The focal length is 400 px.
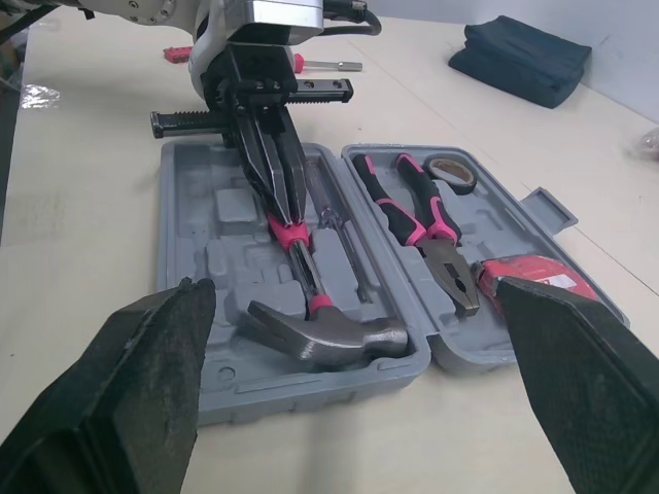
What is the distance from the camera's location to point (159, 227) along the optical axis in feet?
0.719

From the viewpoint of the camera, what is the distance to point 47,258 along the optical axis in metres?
0.207

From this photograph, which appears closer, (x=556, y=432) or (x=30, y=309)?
(x=556, y=432)

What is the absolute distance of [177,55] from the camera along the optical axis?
0.423 meters

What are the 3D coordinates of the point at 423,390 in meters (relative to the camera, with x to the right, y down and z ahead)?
(0.042, 0.067, 0.190)

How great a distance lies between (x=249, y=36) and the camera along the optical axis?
21.0 cm

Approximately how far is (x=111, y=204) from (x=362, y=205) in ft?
0.508

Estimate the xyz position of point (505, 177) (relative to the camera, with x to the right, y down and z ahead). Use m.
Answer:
(0.160, -0.066, 0.379)

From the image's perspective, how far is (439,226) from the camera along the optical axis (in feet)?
0.853

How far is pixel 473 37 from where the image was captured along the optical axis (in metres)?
0.592

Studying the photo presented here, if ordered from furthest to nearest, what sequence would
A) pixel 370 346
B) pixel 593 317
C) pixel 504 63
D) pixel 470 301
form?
pixel 504 63, pixel 470 301, pixel 370 346, pixel 593 317

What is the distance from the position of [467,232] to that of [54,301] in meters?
0.241

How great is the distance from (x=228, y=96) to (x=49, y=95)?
0.200 metres

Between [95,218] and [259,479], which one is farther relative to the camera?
[95,218]

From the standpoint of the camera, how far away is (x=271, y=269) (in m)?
0.218

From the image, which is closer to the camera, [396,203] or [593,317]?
[593,317]

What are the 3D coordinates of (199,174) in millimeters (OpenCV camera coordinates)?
(-90, -49, 271)

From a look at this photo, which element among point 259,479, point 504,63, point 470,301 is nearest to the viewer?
point 259,479

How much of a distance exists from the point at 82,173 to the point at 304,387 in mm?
208

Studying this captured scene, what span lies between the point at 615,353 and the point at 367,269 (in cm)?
16.4

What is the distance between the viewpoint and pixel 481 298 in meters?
0.233

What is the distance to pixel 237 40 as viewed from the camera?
0.714ft

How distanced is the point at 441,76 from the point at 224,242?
480 millimetres
